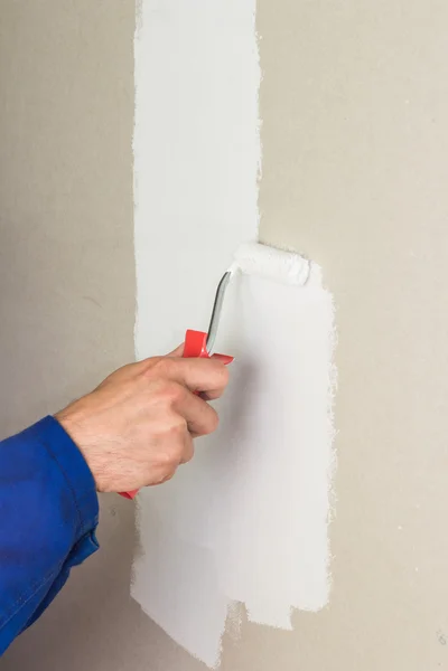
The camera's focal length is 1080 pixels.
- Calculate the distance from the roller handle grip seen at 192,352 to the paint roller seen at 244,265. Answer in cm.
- roughly 7.6 cm
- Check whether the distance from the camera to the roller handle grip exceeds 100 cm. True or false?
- false
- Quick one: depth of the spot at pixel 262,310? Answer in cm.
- roughly 81.1 cm
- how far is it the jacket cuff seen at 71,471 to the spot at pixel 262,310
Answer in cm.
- roughly 18.5 cm
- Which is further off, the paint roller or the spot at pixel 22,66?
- the spot at pixel 22,66
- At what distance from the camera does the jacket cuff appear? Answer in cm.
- roughly 76.7 cm
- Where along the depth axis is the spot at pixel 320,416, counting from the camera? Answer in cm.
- roughly 78.2 cm
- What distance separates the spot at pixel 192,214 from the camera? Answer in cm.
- roughly 85.9 cm
